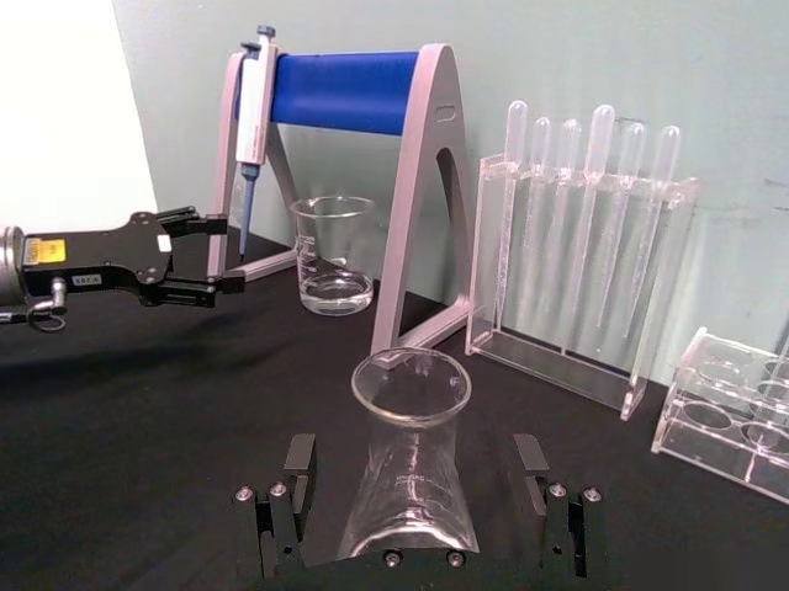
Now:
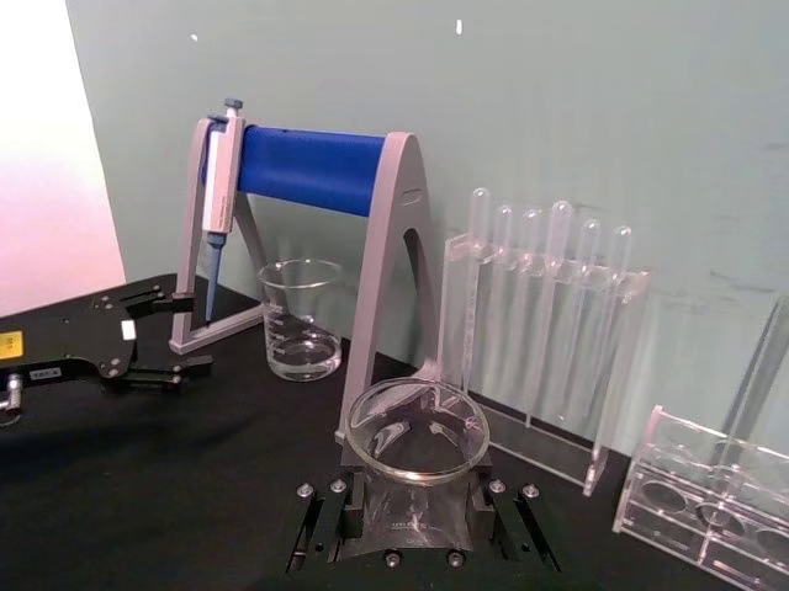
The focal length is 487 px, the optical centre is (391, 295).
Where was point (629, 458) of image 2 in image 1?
[668, 387]
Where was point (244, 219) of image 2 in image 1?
[276, 158]
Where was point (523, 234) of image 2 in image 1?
[562, 147]
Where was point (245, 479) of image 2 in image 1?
[278, 397]
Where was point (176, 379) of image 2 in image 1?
[211, 289]
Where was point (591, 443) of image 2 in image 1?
[628, 373]
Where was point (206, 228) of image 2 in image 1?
[240, 159]
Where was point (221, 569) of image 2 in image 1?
[254, 470]
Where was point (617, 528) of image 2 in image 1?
[655, 449]
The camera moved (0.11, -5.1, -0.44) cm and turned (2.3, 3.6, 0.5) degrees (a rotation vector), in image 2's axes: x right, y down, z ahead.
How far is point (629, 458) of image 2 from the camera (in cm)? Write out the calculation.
Same point in image 1: (668, 387)
Lens distortion: small
With the camera's turn undone = (668, 387) rotated by (-2.3, -3.6, -0.5) degrees = (632, 402)
Parallax in y = 402 - 458 = -56 px
Pixels from centre = 402 - 295 = 107 px
Depth = (focal length × move down - pixels from centre × move ahead) / parallax = (487 × (-5.1) - 107 × (-0.44)) / (-56) = (-2483.7 - (-47.08)) / (-56) = -2436.62 / (-56) = 43.5 cm
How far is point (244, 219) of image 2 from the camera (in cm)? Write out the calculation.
Same point in image 1: (276, 158)
Lens distortion: small
With the camera's turn undone = (276, 158) rotated by (-2.3, -3.6, -0.5) degrees = (243, 178)
Parallax in y = 178 - 219 = -41 px
Pixels from centre = 178 - 295 = -117 px
Depth = (focal length × move down - pixels from centre × move ahead) / parallax = (487 × (-5.1) - (-117) × (-0.44)) / (-41) = (-2483.7 - 51.48) / (-41) = -2535.18 / (-41) = 61.8 cm
